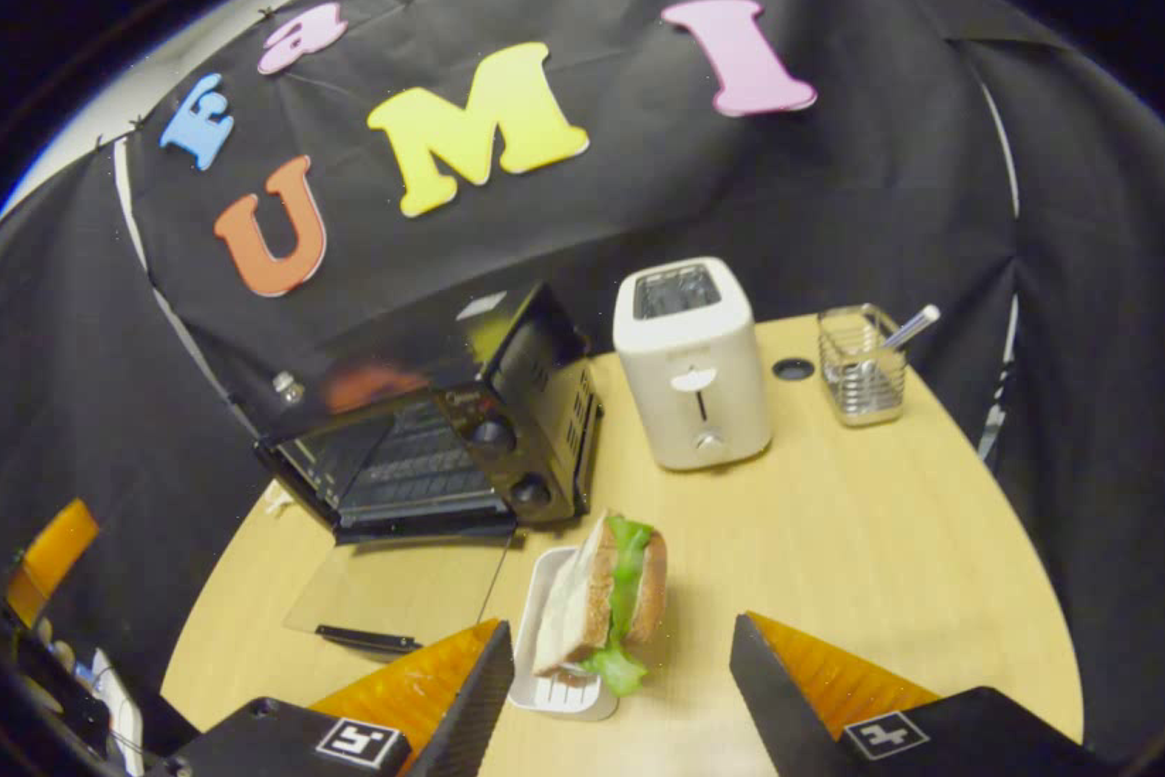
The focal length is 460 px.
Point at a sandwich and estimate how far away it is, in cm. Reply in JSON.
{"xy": [606, 597], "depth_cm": 24.0}
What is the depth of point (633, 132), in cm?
51.6
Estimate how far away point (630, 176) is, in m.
0.564
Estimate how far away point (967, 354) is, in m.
0.656
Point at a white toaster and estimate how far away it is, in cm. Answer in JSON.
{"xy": [683, 333], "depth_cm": 37.1}
